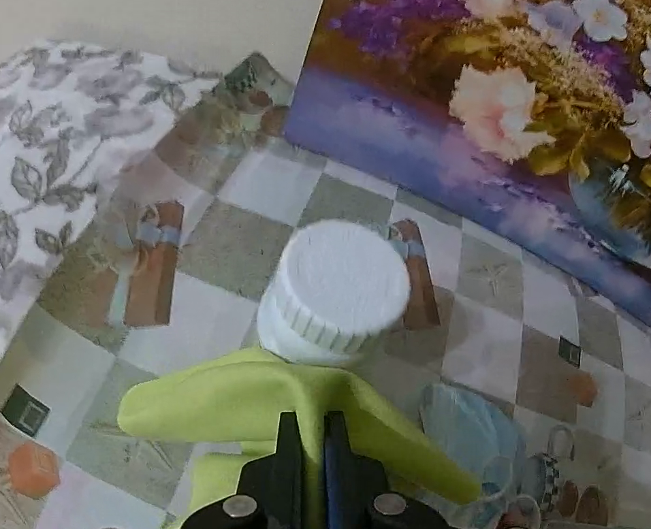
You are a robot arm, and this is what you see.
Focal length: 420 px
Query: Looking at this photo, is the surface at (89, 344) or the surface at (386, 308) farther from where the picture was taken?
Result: The surface at (89, 344)
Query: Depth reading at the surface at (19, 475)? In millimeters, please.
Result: 151 millimeters
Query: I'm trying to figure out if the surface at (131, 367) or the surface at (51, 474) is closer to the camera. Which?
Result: The surface at (51, 474)
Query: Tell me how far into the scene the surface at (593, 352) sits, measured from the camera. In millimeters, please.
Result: 295 millimeters
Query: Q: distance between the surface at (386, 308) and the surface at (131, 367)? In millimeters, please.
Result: 147 millimeters
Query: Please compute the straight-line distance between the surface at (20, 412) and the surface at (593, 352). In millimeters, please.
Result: 409 millimeters
